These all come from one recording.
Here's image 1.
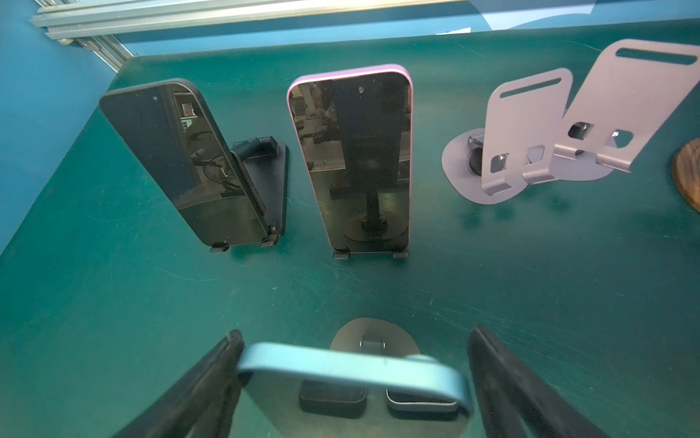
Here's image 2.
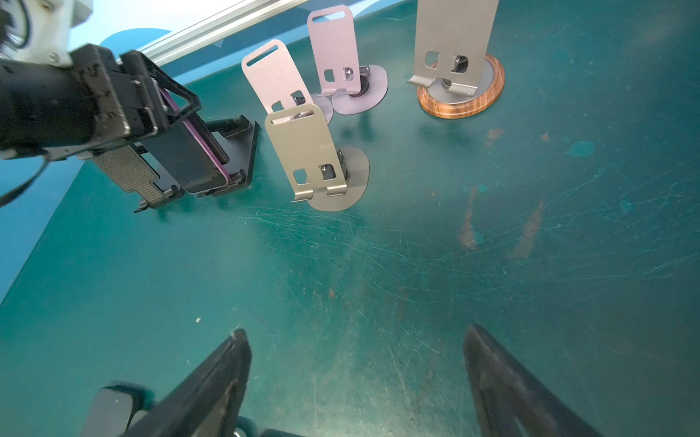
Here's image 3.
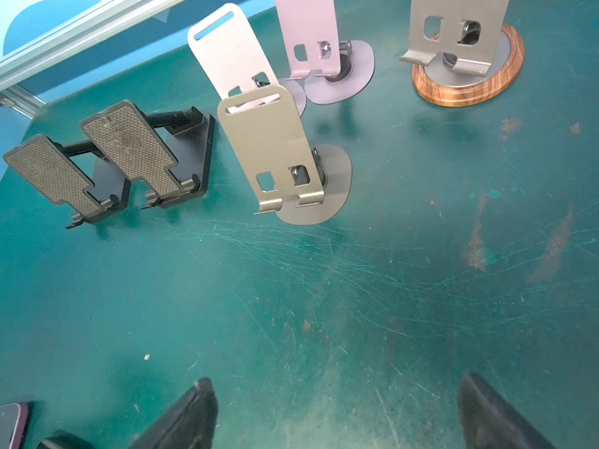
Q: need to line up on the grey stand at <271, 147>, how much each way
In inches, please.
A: Left: 1.6 in and up: 1.8 in.
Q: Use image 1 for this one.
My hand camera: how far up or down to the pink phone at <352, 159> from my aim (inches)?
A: Up: 1.5 in.
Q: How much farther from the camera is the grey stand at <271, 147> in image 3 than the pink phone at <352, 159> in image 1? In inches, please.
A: 1.7 in.
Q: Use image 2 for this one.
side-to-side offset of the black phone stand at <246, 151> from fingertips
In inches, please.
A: Left: 6.0 in.
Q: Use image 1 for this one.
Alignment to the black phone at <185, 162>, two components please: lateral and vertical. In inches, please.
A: Left: 5.0 in and up: 1.1 in.
